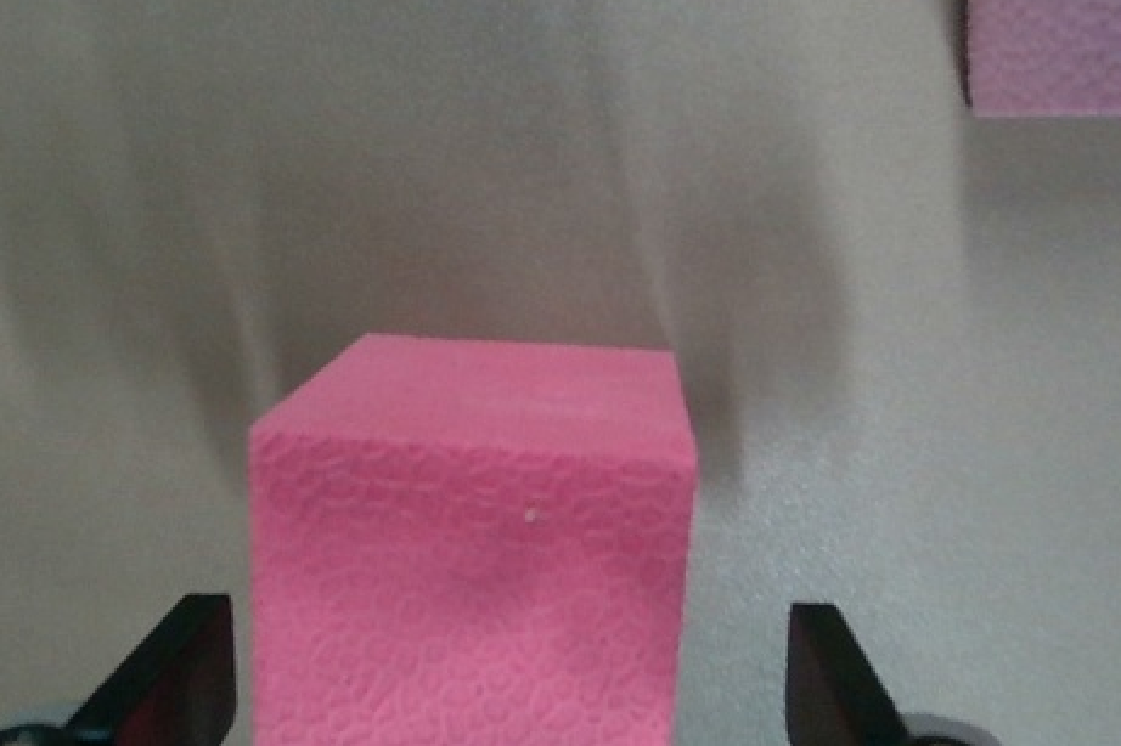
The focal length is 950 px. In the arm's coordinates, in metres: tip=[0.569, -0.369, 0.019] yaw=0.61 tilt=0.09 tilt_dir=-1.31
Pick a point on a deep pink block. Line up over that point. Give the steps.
Deep pink block: pixel (475, 591)
Going straight down, the gripper lands at: (512, 651)
Offset right in the image ~ -0.001 m
Offset up in the image ~ 0.029 m
Image right, in the arm's axes = (cos(yaw), sin(yaw)) = (cos(0.61), sin(0.61)) = (0.820, 0.573)
Image up, in the arm's axes = (-sin(yaw), cos(yaw)) = (-0.573, 0.820)
Move = offset right * image right + offset up * image up = -0.001 * (0.820, 0.573) + 0.029 * (-0.573, 0.820) = (-0.017, 0.023) m
Target = tip + move = (0.569, -0.369) + (-0.017, 0.023) = (0.552, -0.346) m
Distance to move = sqrt((-0.017)**2 + 0.023**2) = 0.029 m
Lined up already (within 0.02 m)? 0.029 >= 0.02, so no
